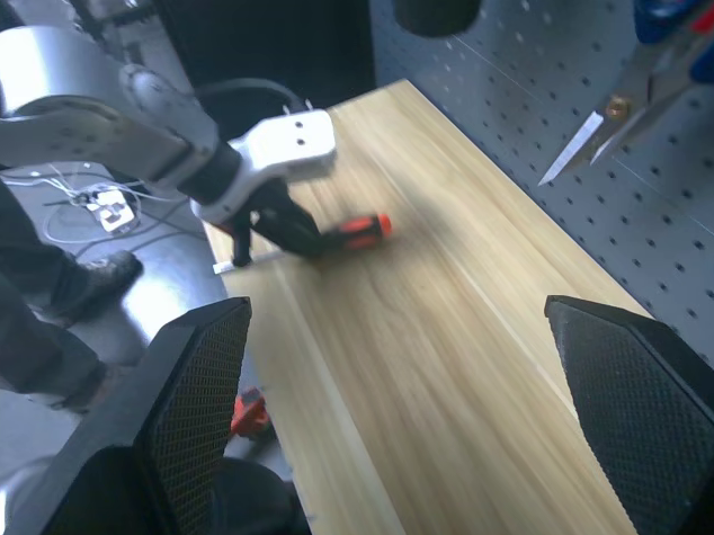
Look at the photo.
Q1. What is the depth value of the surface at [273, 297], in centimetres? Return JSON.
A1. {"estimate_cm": 39.1}

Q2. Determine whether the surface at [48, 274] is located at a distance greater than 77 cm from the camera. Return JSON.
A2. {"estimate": true}

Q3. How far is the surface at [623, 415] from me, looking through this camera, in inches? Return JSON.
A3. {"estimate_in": 3.0}

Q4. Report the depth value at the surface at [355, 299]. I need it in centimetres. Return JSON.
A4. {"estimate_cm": 38.0}

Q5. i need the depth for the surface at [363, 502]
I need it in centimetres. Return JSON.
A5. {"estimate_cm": 28.9}

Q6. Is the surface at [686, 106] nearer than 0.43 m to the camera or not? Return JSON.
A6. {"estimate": true}

